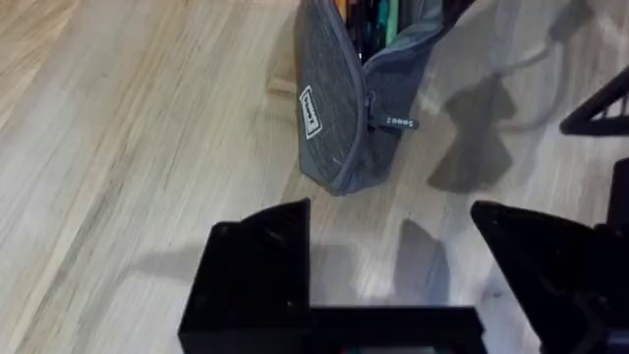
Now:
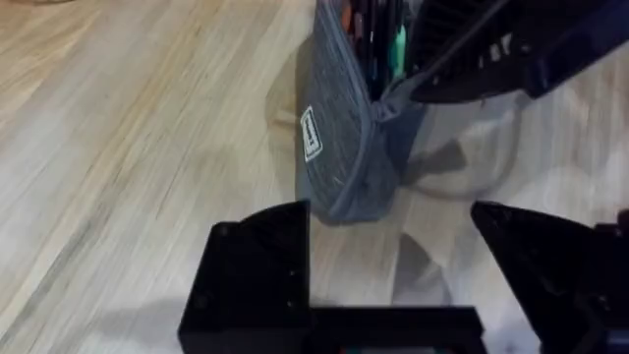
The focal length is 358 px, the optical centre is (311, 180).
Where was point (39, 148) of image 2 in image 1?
[49, 130]
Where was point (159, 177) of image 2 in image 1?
[163, 151]
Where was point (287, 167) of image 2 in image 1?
[284, 134]
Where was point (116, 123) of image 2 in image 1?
[117, 101]
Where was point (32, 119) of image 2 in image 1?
[38, 102]
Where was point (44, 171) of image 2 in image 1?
[56, 152]
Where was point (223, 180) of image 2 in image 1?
[223, 150]
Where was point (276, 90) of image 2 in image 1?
[269, 57]
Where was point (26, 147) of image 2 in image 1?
[36, 130]
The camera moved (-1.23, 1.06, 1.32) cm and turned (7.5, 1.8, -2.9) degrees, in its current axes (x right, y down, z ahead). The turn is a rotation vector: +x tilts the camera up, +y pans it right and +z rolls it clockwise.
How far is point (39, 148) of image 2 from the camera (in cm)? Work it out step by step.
Same point in image 1: (49, 130)
Lens distortion: small
Without the rotation = (49, 130) rotated by (-7.5, -1.8, 2.9) degrees = (36, 163)
Parallax in y = 163 - 148 = 15 px
Pixels from centre = 163 - 180 = -17 px
Depth = (focal length * move down - pixels from centre * move ahead) / parallax = (358 * 1.06 - (-17) * 1.32) / 15 = (379.48 - (-22.44)) / 15 = 401.92 / 15 = 26.8 cm
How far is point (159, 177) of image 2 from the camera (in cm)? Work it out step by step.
Same point in image 1: (163, 151)
Lens distortion: small
Without the rotation = (163, 151) rotated by (-7.5, -1.8, 2.9) degrees = (151, 190)
Parallax in y = 190 - 177 = 13 px
Pixels from centre = 190 - 180 = 10 px
Depth = (focal length * move down - pixels from centre * move ahead) / parallax = (358 * 1.06 - 10 * 1.32) / 13 = (379.48 - 13.2) / 13 = 366.28 / 13 = 28.2 cm
